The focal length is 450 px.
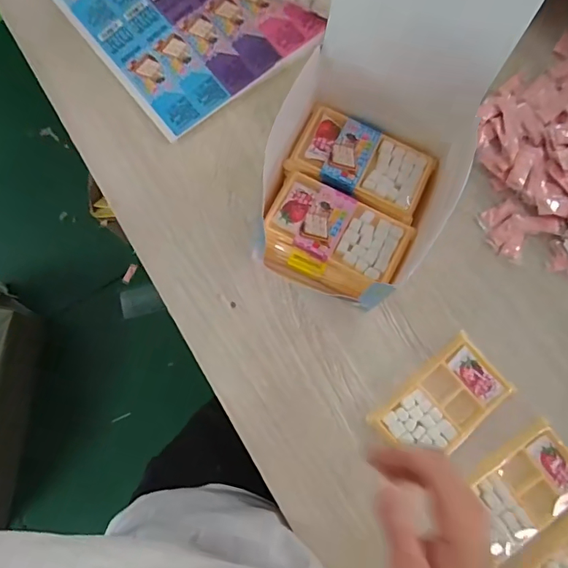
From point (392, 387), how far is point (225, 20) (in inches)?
18.91

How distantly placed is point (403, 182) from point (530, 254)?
176mm

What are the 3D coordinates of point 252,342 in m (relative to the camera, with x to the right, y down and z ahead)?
(-0.034, 0.062, 0.477)

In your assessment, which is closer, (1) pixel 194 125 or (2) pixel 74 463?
(1) pixel 194 125

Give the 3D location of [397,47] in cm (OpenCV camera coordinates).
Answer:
(9.6, -19.9, 37.8)

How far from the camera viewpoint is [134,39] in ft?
1.813

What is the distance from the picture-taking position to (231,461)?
0.504 meters

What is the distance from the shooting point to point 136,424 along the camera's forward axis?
1.100 meters

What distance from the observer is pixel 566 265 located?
1.610 ft

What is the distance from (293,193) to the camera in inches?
17.43

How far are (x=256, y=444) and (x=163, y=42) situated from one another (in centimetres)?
48.4

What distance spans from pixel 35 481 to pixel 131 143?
2.900ft

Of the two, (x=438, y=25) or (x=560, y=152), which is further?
(x=560, y=152)

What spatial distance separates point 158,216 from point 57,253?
84.3 cm

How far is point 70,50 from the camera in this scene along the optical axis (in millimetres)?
547

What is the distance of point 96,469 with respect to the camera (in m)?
1.053

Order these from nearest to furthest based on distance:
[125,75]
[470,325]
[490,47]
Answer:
1. [490,47]
2. [470,325]
3. [125,75]

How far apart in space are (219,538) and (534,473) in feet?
1.009

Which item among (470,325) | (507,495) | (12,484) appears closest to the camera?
(507,495)

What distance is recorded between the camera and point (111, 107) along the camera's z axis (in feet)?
1.751

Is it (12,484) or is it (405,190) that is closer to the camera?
(405,190)

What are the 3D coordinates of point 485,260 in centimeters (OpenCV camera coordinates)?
(22.3, -2.6, 49.6)

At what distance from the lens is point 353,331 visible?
483 millimetres
